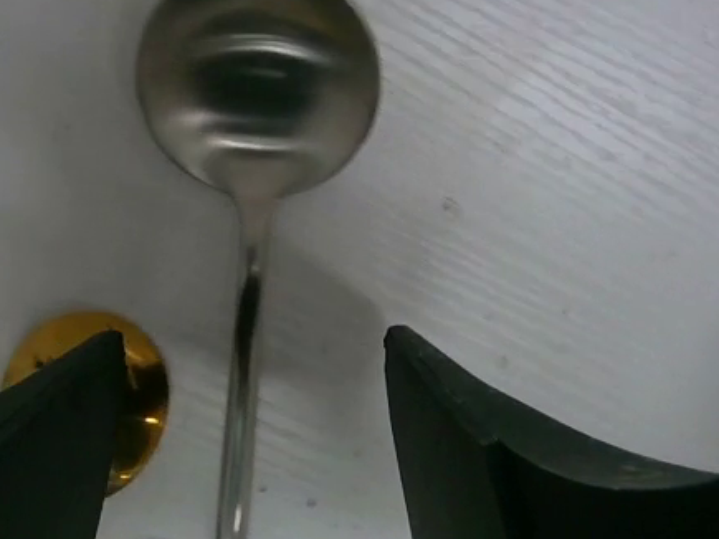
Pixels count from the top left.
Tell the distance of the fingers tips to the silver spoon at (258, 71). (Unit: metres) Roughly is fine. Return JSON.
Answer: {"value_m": 0.06}
